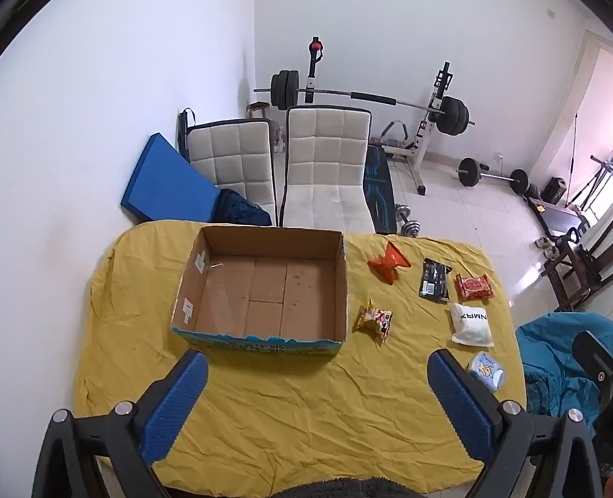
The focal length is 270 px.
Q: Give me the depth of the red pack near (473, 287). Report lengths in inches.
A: 23 inches
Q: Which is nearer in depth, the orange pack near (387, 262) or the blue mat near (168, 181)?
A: the orange pack
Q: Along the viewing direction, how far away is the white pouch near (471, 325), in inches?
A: 20 inches
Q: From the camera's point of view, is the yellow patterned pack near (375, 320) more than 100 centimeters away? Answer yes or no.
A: no
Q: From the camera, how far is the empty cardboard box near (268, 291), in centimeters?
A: 60 centimeters
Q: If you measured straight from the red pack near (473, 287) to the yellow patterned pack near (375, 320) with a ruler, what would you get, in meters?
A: 0.30 meters
